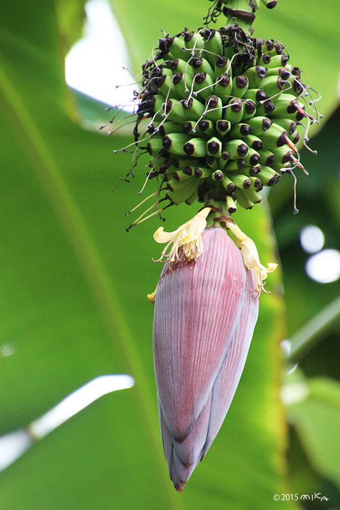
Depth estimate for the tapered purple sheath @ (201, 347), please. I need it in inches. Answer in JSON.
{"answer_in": 26.1}
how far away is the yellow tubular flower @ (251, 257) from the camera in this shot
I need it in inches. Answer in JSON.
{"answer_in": 28.7}
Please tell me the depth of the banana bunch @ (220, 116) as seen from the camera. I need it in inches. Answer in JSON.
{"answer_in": 28.4}
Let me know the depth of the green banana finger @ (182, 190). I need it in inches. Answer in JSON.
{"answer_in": 30.2}
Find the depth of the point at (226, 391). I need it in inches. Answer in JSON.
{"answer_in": 27.1}
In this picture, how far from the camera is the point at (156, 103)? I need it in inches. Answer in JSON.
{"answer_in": 28.9}
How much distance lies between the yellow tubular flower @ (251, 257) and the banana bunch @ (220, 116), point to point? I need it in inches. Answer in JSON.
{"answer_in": 5.3}
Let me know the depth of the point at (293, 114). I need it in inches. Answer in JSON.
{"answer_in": 29.5}
